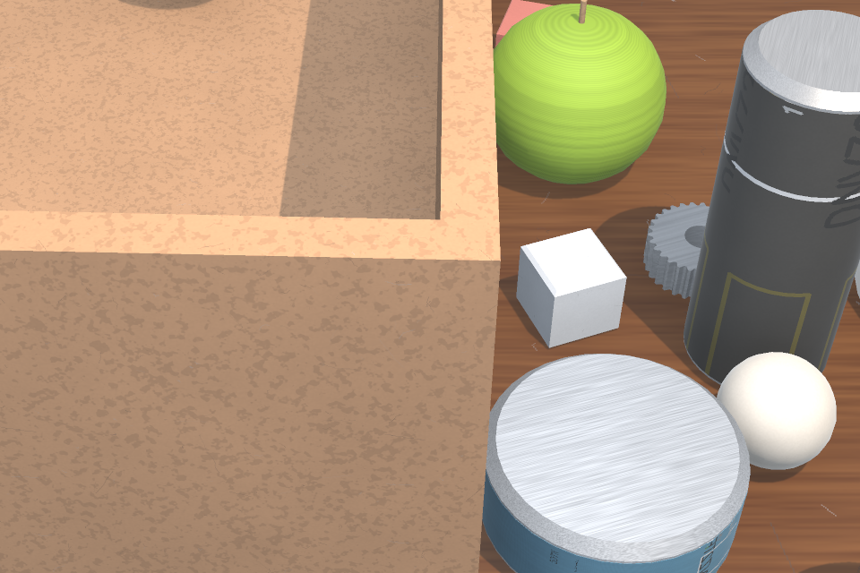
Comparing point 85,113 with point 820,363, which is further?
point 85,113

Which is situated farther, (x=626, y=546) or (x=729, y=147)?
(x=729, y=147)

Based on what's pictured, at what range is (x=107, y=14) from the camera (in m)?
0.66

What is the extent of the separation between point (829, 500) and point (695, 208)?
138mm

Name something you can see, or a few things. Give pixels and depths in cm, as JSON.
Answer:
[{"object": "can", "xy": [783, 199], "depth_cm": 42.3}]

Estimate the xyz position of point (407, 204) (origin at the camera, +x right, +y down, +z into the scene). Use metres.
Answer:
(-0.009, -0.034, 0.559)

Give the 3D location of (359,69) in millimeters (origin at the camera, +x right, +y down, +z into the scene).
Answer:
(-33, -101, 629)

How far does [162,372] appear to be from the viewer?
31.3 centimetres

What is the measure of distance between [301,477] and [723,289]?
0.19 m

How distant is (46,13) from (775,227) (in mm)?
392

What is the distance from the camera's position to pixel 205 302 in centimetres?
29.7

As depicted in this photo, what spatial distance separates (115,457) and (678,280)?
25.9cm

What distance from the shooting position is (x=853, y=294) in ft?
1.73

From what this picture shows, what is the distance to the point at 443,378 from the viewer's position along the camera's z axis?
0.31m

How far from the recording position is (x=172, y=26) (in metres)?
0.65

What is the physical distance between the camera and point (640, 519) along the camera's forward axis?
40.5 centimetres

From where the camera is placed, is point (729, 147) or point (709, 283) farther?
point (709, 283)

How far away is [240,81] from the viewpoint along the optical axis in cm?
62.0
